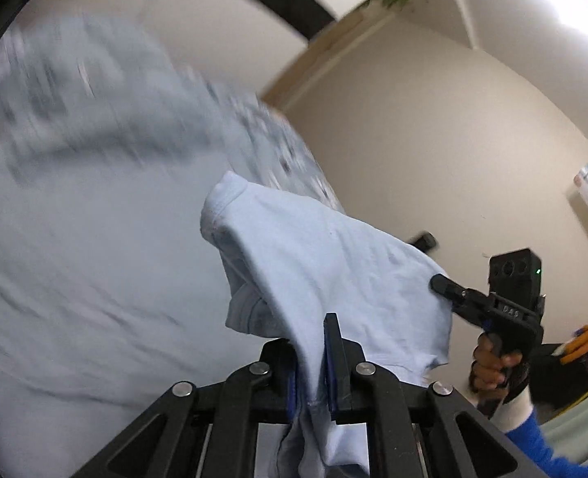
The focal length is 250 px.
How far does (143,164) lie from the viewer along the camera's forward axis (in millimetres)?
488

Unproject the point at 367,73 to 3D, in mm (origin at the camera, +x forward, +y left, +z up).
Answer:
(2279, -790, 1877)

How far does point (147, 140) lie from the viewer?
474 mm

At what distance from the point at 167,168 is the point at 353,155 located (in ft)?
6.816

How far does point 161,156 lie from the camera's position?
540 mm

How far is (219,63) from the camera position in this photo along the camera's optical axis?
1.245 m

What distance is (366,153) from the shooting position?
2.212m

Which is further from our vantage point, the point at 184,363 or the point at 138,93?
the point at 138,93

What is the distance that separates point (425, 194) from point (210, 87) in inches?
68.21

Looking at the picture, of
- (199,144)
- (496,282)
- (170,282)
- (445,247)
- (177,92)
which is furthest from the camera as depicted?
(445,247)

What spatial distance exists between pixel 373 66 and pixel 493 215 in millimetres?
2031

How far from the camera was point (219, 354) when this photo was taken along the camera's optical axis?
1.247 feet

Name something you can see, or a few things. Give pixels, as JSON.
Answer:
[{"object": "pale blue garment", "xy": [325, 276]}, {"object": "bed", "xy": [79, 272]}]

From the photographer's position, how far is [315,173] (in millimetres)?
1171

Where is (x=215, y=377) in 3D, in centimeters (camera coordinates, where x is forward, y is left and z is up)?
(34.8, 13.1, -22.2)

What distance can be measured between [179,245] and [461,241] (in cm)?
188.9

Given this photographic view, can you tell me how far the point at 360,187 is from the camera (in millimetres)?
2227
